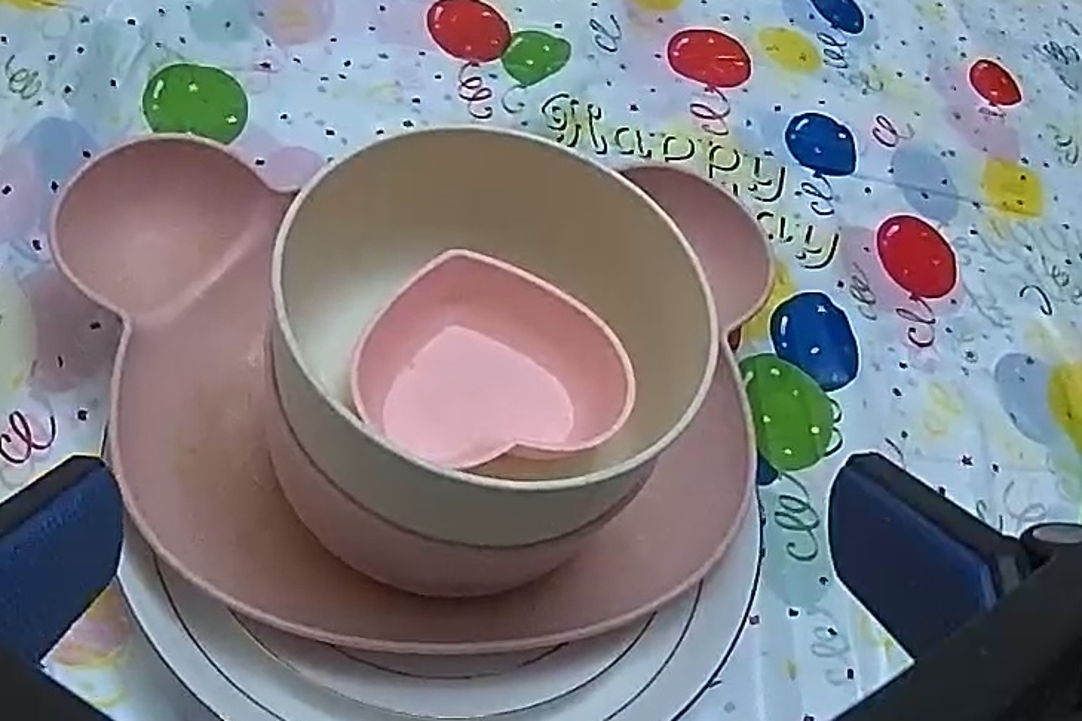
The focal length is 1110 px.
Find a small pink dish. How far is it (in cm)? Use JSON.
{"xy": [486, 361], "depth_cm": 31.3}
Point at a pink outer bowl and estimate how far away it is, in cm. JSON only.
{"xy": [379, 548], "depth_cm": 27.6}
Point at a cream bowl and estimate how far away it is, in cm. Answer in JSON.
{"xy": [535, 206], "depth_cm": 31.7}
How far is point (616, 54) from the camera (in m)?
0.549
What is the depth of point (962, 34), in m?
0.645
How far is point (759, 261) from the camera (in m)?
0.388
